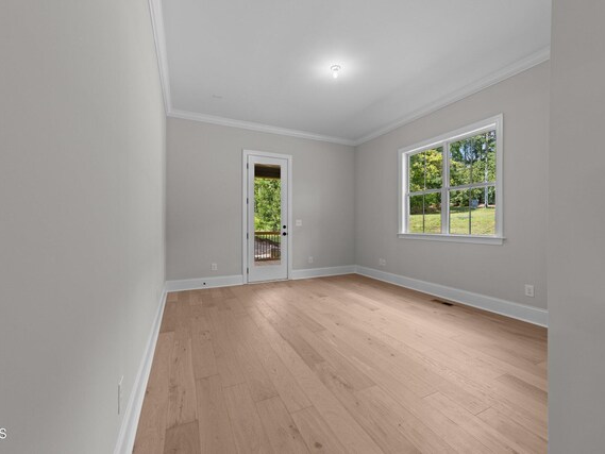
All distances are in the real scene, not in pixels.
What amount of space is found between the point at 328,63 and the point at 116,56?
95.8 inches

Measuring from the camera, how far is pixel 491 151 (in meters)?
3.30

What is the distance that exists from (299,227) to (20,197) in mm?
4819

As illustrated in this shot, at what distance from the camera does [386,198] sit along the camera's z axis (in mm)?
4920

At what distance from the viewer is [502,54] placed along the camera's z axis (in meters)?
2.77

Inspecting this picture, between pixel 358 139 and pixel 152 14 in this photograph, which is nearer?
pixel 152 14

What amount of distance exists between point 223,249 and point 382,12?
12.6 feet

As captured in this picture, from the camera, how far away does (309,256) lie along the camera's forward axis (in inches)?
212

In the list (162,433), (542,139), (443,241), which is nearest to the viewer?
(162,433)

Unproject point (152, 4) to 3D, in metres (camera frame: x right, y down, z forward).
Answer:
(-1.19, -1.77, 2.18)

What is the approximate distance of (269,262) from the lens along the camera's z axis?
5.03m

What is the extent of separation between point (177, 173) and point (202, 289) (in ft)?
6.25

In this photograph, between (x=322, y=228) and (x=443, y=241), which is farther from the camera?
(x=322, y=228)

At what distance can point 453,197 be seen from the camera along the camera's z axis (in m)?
3.80

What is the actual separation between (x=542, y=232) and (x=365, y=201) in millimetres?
3090

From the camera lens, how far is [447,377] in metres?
1.83

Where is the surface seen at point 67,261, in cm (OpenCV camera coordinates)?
(-58, 8, 69)

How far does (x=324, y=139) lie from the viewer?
552 centimetres

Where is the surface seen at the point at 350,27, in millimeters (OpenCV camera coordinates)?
(443, -1830, 2445)

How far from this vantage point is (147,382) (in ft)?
6.02

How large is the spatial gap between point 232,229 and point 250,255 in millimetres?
572

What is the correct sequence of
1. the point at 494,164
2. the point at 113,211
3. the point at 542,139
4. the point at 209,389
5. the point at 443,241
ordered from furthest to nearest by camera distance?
the point at 443,241
the point at 494,164
the point at 542,139
the point at 209,389
the point at 113,211
